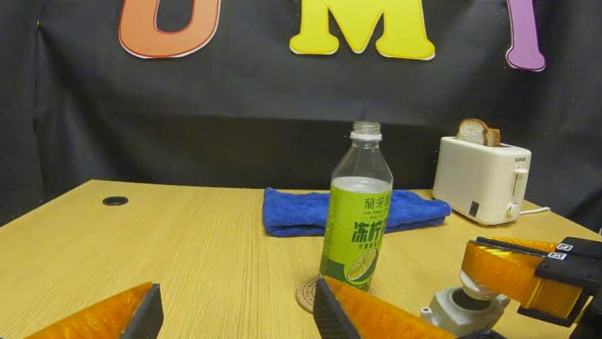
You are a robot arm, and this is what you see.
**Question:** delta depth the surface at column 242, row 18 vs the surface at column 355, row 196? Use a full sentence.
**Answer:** The additional distance from the camera to the surface at column 242, row 18, beyond the surface at column 355, row 196, is 341 mm.

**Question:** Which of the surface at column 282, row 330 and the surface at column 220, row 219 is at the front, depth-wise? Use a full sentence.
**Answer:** Of the surface at column 282, row 330 and the surface at column 220, row 219, the lower depth value goes to the surface at column 282, row 330.

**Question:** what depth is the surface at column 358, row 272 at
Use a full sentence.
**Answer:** The surface at column 358, row 272 appears at a camera distance of 302 mm.

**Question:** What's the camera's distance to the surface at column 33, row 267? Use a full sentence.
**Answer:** The z-distance from the camera to the surface at column 33, row 267 is 273 mm.

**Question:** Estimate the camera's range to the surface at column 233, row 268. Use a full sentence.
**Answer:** The range from the camera to the surface at column 233, row 268 is 373 mm.

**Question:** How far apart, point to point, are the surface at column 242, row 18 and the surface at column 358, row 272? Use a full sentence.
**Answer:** The 3D distance between the surface at column 242, row 18 and the surface at column 358, row 272 comes to 614 mm.

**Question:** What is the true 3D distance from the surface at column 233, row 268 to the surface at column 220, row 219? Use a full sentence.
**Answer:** Going straight from the surface at column 233, row 268 to the surface at column 220, row 219 covers 169 mm.

